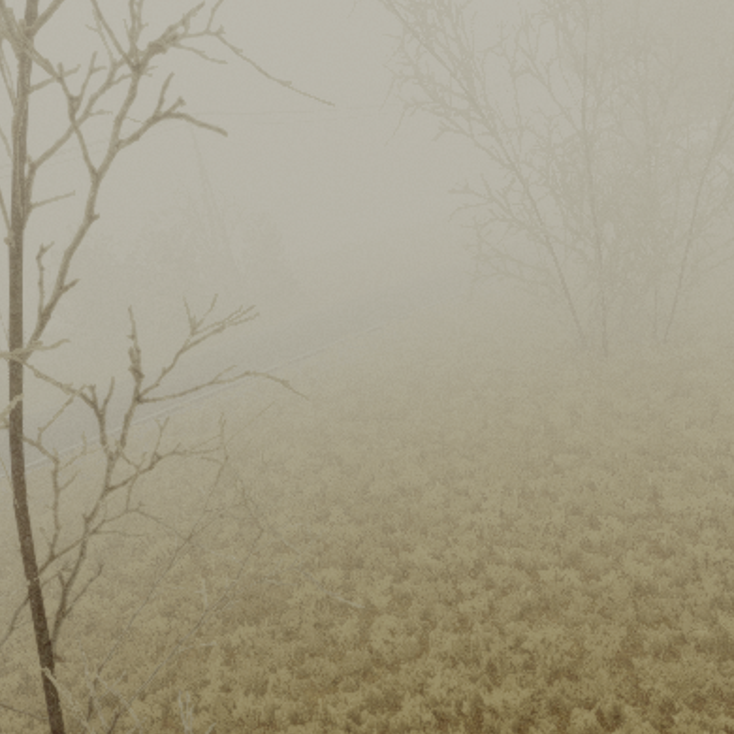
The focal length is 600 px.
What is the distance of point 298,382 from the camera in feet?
76.6

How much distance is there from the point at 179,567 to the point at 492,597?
636 centimetres

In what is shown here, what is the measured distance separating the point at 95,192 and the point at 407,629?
805 centimetres

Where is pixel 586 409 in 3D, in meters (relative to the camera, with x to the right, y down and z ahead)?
(5.61, 1.14, 15.49)

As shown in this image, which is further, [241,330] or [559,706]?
[241,330]

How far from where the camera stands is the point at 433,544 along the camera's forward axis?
37.4 ft

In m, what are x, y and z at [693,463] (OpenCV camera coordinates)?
(6.58, 2.00, 12.13)

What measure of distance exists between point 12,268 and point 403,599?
27.1 feet

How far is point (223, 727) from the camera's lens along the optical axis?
824 centimetres

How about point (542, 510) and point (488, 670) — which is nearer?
point (488, 670)

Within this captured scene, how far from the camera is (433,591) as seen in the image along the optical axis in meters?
9.91

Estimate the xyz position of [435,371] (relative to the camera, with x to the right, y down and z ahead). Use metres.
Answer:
(2.36, 0.24, 20.93)

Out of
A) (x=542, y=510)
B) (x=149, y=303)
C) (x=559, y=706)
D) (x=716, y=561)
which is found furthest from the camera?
(x=149, y=303)

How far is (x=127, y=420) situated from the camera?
212 inches

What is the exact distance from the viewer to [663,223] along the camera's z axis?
1655cm

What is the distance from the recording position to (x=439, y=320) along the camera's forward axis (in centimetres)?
2651

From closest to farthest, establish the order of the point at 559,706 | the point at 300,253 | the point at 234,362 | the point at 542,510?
the point at 559,706, the point at 542,510, the point at 234,362, the point at 300,253

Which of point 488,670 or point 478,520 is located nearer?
point 488,670

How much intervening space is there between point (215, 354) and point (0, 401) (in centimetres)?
1095

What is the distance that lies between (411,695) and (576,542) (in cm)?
407

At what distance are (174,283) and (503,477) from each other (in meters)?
28.0

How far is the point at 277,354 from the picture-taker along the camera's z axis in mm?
27467
